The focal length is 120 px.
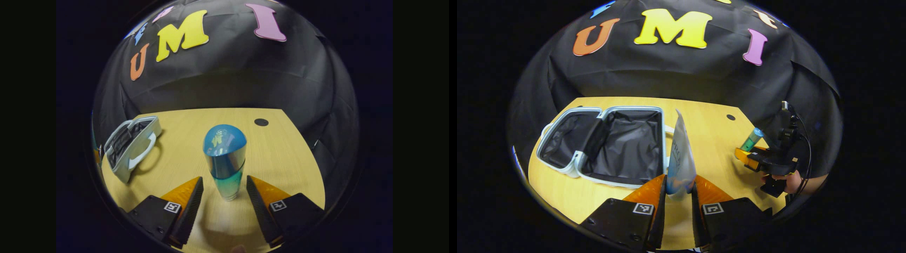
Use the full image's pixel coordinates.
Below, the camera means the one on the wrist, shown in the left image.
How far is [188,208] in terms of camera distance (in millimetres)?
79

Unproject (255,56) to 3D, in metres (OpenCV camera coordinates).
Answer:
(0.160, -0.443, 0.410)

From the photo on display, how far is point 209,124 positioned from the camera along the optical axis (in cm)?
45.1

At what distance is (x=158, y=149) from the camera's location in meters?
0.341

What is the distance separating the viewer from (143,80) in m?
0.539

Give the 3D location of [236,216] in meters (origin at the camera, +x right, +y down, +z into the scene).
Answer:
(0.027, 0.162, 0.160)

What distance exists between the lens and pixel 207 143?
89 millimetres

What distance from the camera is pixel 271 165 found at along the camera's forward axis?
25.7 cm

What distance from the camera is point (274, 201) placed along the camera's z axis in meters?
0.084

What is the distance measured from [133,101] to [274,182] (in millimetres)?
966

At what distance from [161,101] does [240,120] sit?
53.9 cm

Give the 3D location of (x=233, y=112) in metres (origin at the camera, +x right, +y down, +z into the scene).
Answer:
(0.052, -0.129, 0.524)

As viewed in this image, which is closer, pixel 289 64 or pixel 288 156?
pixel 288 156

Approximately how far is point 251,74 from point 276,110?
0.239 metres

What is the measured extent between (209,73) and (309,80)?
0.561 metres

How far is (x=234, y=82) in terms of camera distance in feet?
1.714

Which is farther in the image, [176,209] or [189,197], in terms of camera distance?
[189,197]

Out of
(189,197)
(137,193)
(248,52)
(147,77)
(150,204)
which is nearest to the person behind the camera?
(150,204)

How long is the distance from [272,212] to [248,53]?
632 mm

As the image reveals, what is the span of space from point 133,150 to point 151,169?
3.43 inches

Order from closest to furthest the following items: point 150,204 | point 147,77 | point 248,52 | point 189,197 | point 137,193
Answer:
point 150,204, point 189,197, point 137,193, point 248,52, point 147,77

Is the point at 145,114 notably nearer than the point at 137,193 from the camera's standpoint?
No

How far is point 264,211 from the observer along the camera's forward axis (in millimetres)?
71
